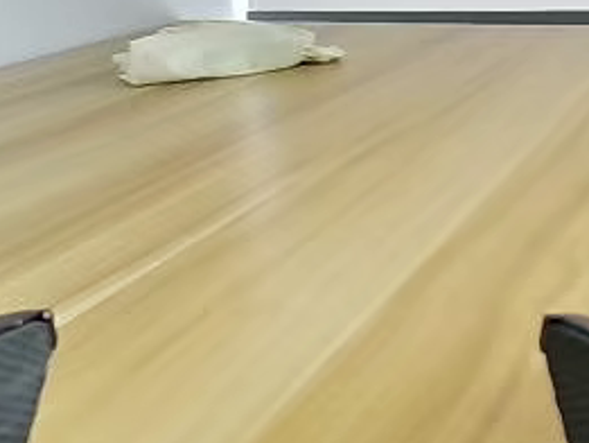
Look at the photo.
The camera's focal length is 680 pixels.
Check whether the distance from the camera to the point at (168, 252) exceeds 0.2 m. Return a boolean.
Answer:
True
